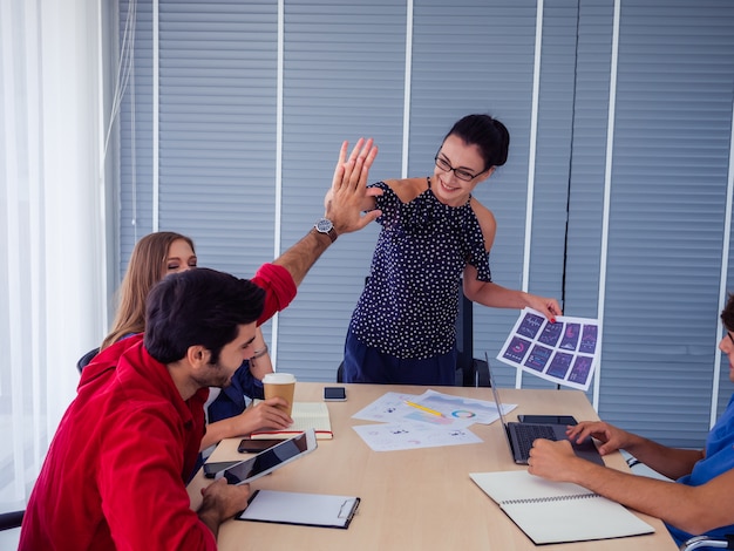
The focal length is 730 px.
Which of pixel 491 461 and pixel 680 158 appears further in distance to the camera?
pixel 680 158

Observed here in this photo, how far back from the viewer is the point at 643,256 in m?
3.82

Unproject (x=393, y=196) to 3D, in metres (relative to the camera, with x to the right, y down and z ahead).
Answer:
(0.08, -0.25, 2.27)

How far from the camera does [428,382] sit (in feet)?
7.96

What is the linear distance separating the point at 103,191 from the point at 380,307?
2056 millimetres

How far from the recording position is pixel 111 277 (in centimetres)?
393

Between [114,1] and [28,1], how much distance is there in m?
0.98

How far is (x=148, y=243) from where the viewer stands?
219 centimetres

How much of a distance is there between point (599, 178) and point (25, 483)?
3.04 m

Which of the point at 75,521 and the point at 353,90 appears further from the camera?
the point at 353,90

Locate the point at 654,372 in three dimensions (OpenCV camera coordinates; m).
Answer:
(1.52, 0.51, 3.88)

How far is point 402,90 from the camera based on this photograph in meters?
3.79

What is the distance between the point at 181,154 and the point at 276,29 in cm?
82

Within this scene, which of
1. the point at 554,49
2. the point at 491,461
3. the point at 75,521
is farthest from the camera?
the point at 554,49

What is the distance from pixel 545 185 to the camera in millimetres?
3828

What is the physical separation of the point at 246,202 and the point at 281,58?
0.77 m

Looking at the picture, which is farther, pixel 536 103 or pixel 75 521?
pixel 536 103

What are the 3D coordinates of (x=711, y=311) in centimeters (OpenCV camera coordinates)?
(180, 19, 383)

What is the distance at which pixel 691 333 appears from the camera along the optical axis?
3844 mm

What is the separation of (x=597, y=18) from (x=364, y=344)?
2307 mm

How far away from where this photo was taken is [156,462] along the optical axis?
3.61ft

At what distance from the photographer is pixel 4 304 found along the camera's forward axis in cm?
279

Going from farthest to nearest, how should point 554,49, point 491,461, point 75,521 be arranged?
point 554,49, point 491,461, point 75,521
